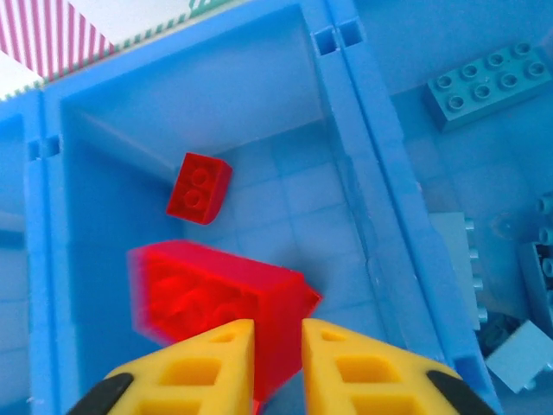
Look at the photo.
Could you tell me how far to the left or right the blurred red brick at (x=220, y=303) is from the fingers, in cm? For the blurred red brick at (x=220, y=303): 1.7cm left.
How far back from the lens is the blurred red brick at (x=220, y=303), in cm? Estimated at 10.4cm.
